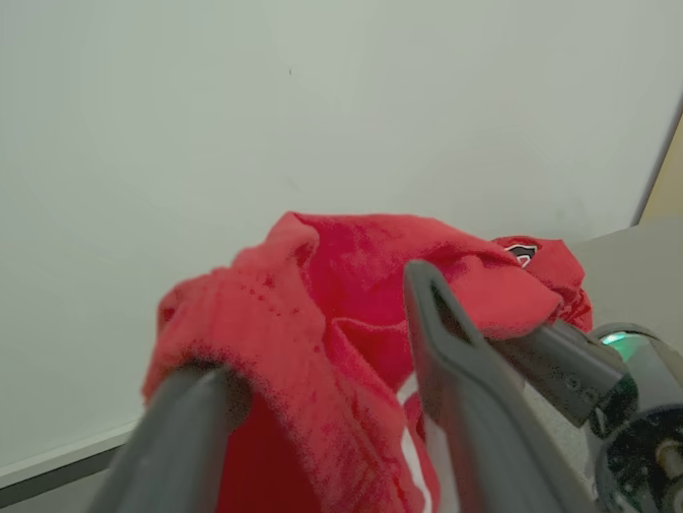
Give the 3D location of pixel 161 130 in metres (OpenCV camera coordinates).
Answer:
(-0.222, -0.156, 0.596)

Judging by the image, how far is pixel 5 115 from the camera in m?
0.49

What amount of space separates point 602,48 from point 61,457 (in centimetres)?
131.6

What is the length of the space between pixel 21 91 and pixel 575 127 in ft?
3.71

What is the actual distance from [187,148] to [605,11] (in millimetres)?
976

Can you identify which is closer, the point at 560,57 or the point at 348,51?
the point at 348,51

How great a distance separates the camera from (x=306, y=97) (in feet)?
2.32

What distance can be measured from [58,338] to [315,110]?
0.47 metres

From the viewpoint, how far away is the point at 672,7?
1237 millimetres

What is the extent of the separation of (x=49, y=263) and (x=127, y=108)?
8.19 inches

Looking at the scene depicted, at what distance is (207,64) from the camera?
0.60 metres

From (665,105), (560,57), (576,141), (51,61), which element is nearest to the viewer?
(51,61)

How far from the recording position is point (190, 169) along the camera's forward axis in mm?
639

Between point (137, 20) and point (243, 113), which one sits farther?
point (243, 113)

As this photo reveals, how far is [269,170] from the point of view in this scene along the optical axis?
71.6cm

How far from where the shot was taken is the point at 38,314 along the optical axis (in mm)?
587

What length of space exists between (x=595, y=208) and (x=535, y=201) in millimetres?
313

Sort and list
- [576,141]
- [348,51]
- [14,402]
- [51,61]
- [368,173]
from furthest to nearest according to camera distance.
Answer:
[576,141]
[368,173]
[348,51]
[14,402]
[51,61]

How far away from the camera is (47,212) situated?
21.66 inches

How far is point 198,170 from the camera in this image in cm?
64.7

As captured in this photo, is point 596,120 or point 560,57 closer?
point 560,57

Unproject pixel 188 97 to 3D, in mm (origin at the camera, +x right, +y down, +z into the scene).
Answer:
(-191, -199, 601)

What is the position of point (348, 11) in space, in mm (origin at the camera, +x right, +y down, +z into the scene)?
(10, -351, 693)
